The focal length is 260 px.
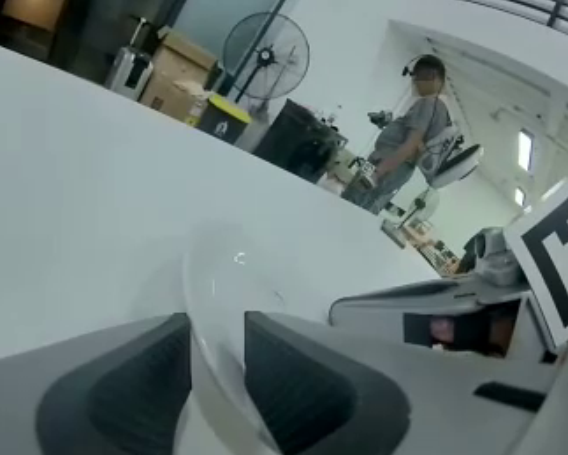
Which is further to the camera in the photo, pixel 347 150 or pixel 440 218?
pixel 440 218

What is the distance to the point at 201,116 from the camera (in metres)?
1.907

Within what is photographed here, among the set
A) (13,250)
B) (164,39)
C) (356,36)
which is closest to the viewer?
(13,250)

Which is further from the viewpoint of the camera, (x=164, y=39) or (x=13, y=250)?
(x=164, y=39)

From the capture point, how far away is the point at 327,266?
1.077 feet

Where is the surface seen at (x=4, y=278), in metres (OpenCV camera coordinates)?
(-0.124, 0.030, 0.080)

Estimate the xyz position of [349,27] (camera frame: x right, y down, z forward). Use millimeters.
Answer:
(834, -2141, 2493)

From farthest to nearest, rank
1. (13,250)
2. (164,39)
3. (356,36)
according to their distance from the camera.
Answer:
(356,36) > (164,39) > (13,250)

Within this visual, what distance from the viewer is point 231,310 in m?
0.174

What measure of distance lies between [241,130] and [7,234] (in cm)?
215.1

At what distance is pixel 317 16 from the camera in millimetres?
2268

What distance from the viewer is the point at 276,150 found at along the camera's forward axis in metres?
2.593

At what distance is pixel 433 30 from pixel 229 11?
2.218 meters

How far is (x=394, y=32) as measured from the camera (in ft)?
9.186

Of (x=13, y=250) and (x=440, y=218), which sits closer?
(x=13, y=250)

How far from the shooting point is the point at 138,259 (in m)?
0.149

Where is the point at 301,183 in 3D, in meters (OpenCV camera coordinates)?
(0.036, -0.085, 0.527)

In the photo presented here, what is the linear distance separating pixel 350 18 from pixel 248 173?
3.095 meters

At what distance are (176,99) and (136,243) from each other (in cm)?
196.7

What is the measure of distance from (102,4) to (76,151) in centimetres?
265.4

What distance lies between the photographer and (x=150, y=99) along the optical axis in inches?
64.51

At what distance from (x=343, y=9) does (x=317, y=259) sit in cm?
312.2

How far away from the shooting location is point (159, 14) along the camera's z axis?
1787 millimetres
